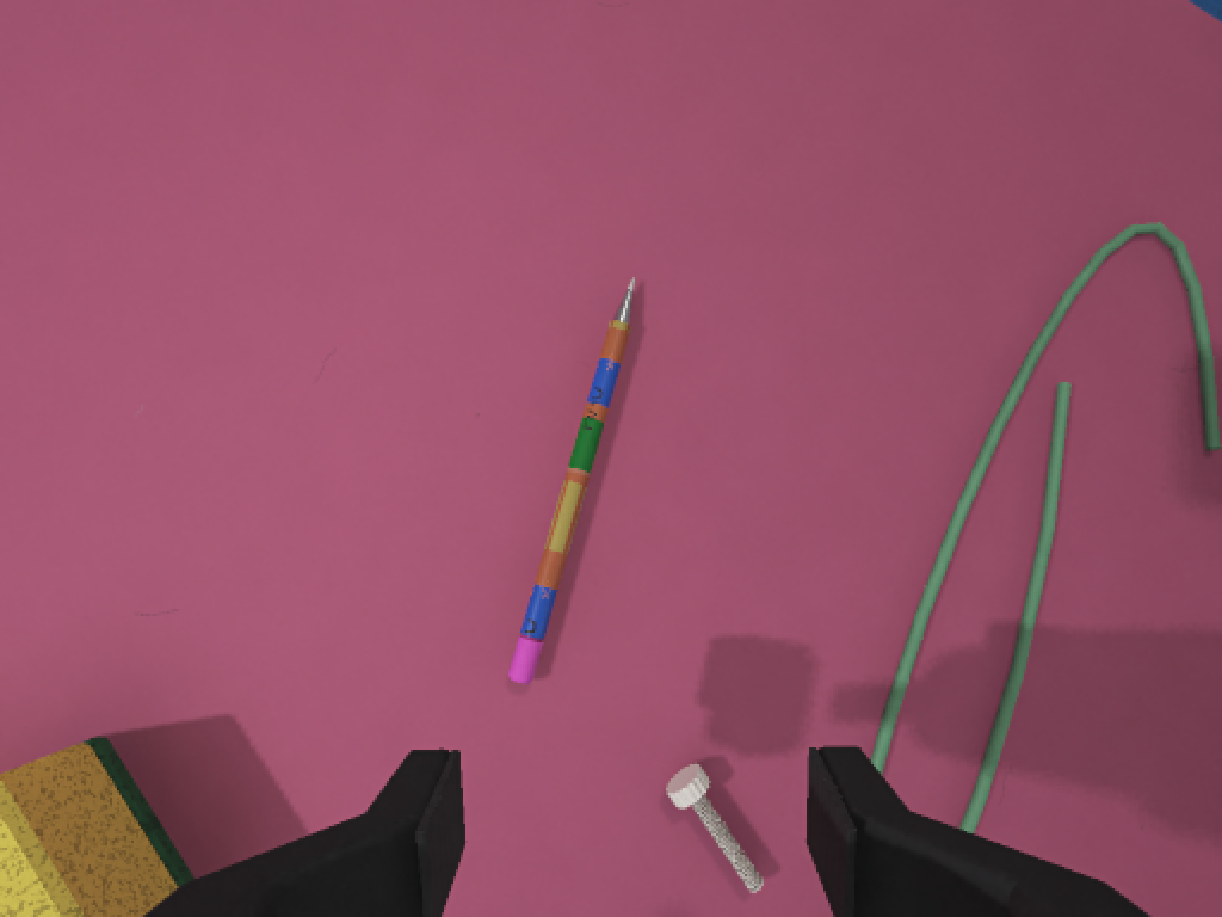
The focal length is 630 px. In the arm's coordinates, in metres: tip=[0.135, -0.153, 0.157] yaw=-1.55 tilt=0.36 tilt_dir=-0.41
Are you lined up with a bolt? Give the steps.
Bolt: pixel (690, 791)
Going straight down, the gripper lands at: (592, 705)
Offset right in the image ~ 0.027 m
Offset up in the image ~ -0.022 m
Image right, in the arm's axes = (cos(yaw), sin(yaw)) = (cos(-1.55), sin(-1.55)) = (0.021, -1.000)
Image up, in the arm's axes = (-sin(yaw), cos(yaw)) = (1.000, 0.021)
Move = offset right * image right + offset up * image up = 0.027 * (0.021, -1.000) + (-0.022) * (1.000, 0.021) = (-0.021, -0.027) m
Target = tip + move = (0.135, -0.153) + (-0.021, -0.027) = (0.114, -0.180) m
Distance to move = sqrt((-0.021)**2 + (-0.027)**2) = 0.034 m
Lined up (within 0.02 m)? 0.034 >= 0.02, so no
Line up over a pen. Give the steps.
Pen: pixel (571, 495)
Going straight down, the gripper lands at: (592, 705)
Offset right in the image ~ -0.006 m
Offset up in the image ~ 0.061 m
Image right, in the arm's axes = (cos(yaw), sin(yaw)) = (cos(-1.55), sin(-1.55)) = (0.021, -1.000)
Image up, in the arm's axes = (-sin(yaw), cos(yaw)) = (1.000, 0.021)
Move = offset right * image right + offset up * image up = -0.006 * (0.021, -1.000) + 0.061 * (1.000, 0.021) = (0.061, 0.007) m
Target = tip + move = (0.135, -0.153) + (0.061, 0.007) = (0.196, -0.146) m
Distance to move = sqrt(0.061**2 + 0.007**2) = 0.061 m
Lined up already (within 0.02 m)? 0.061 >= 0.02, so no
